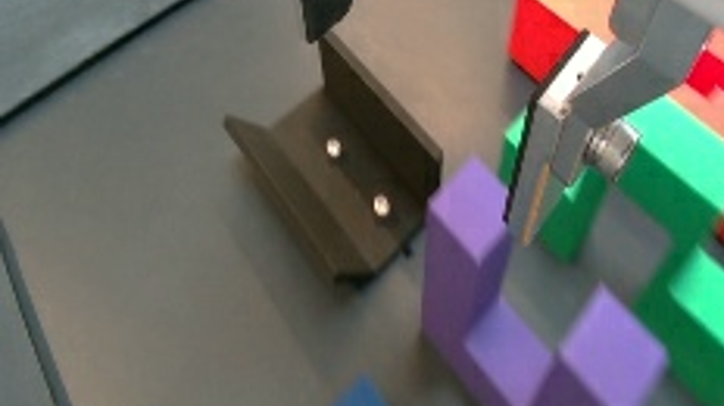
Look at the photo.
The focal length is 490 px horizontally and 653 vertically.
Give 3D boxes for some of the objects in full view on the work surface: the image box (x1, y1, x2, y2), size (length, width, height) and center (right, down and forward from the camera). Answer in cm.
- purple block: [421, 159, 512, 344], [3.2, 3.2, 9.9], [5.2, 3.2, 24.9] cm

